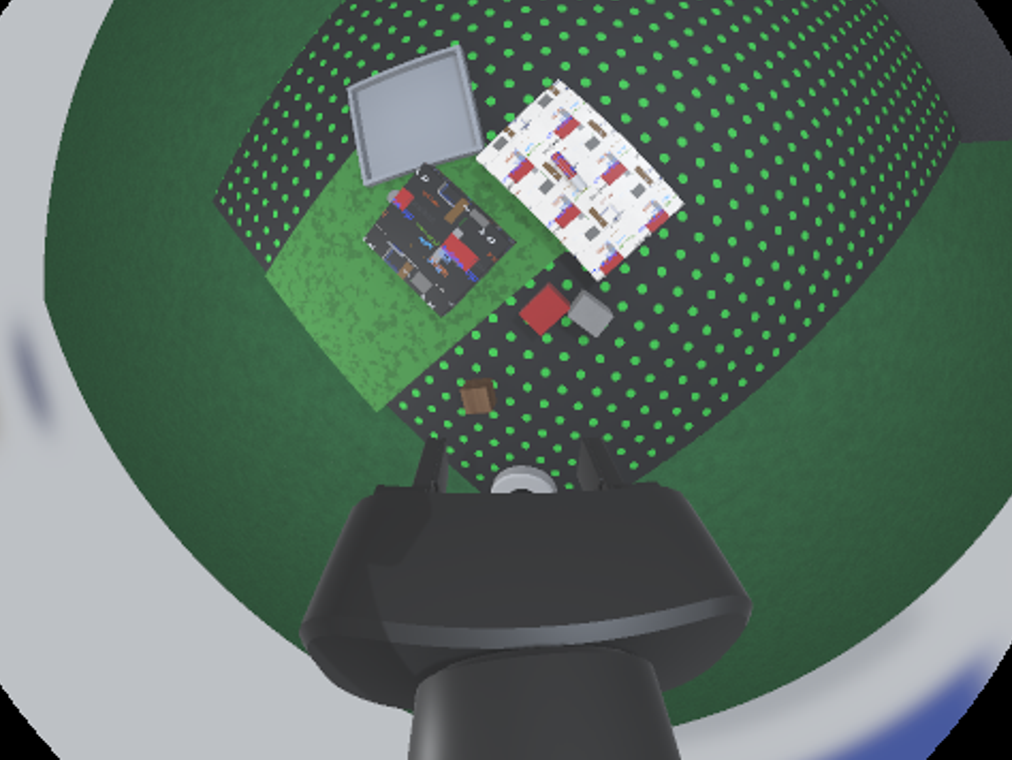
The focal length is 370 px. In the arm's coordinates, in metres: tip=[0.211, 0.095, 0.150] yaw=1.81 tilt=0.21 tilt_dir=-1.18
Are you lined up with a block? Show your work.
Block: pixel (545, 308)
Where the gripper would land: (549, 317)
Gap right in the picture ≈ -0.004 m
Gap up in the picture ≈ 0.009 m
Picture right, in the arm's axes = (cos(yaw), sin(yaw)) = (cos(1.81), sin(1.81)) = (-0.237, 0.972)
Picture up, in the arm's axes = (-sin(yaw), cos(yaw)) = (-0.972, -0.237)
Move = gap right * picture right + gap up * picture up = -0.004 * (-0.237, 0.972) + 0.009 * (-0.972, -0.237) = (-0.008, -0.006) m
Goal = tip + move = (0.211, 0.095) + (-0.008, -0.006) = (0.203, 0.089) m
Length of the move = sqrt((-0.008)^2 + (-0.006)^2) = 0.010 m
Lined up (within 0.02 m)? 0.010 < 0.02, so yes
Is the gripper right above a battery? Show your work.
Battery: pixel (568, 171)
Where the gripper would land: (549, 317)
Gap right in the picture ≈ 0.015 m
Gap up in the picture ≈ 0.147 m
Picture right, in the arm's axes = (cos(yaw), sin(yaw)) = (cos(1.81), sin(1.81)) = (-0.237, 0.972)
Picture up, in the arm's axes = (-sin(yaw), cos(yaw)) = (-0.972, -0.237)
Move = gap right * picture right + gap up * picture up = 0.015 * (-0.237, 0.972) + 0.147 * (-0.972, -0.237) = (-0.146, -0.020) m
Goal = tip + move = (0.211, 0.095) + (-0.146, -0.020) = (0.065, 0.075) m
Length of the move = sqrt((-0.146)^2 + (-0.020)^2) = 0.147 m
Lined up (within 0.02 m)? 0.147 >= 0.02, so no
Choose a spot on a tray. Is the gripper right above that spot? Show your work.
Tray: pixel (415, 116)
Where the gripper would land: (549, 317)
Gap right in the picture ≈ -0.156 m
Gap up in the picture ≈ 0.224 m
Picture right, in the arm's axes = (cos(yaw), sin(yaw)) = (cos(1.81), sin(1.81)) = (-0.237, 0.972)
Picture up, in the arm's axes = (-sin(yaw), cos(yaw)) = (-0.972, -0.237)
Move = gap right * picture right + gap up * picture up = -0.156 * (-0.237, 0.972) + 0.224 * (-0.972, -0.237) = (-0.181, -0.205) m
Goal = tip + move = (0.211, 0.095) + (-0.181, -0.205) = (0.030, -0.110) m
Length of the move = sqrt((-0.181)^2 + (-0.205)^2) = 0.273 m
Lined up (within 0.02 m)? 0.273 >= 0.02, so no
